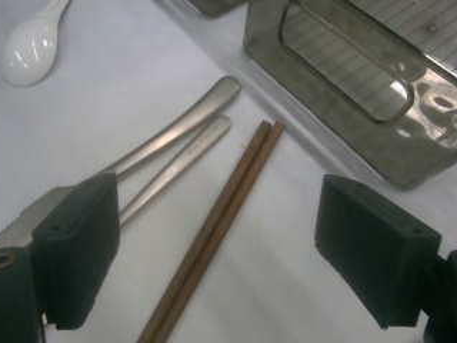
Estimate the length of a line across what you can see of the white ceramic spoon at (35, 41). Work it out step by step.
Physical size ~ 3.4 cm
Opposite edges: (11, 35), (56, 46)
Size in the image = sqrt((56 - 11)**2 + (46 - 35)**2) = 46 px
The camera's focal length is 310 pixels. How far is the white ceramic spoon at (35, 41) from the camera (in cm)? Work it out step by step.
Distance = focal length * physical size / size in the image = 310 * 3.4 / 46 = 22.9 cm
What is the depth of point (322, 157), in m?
0.19
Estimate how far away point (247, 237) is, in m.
0.17
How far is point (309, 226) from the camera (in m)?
0.18
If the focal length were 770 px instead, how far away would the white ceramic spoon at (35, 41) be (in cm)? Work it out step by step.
Distance = focal length * physical size / size in the image = 770 * 3.4 / 46 = 56.9 cm
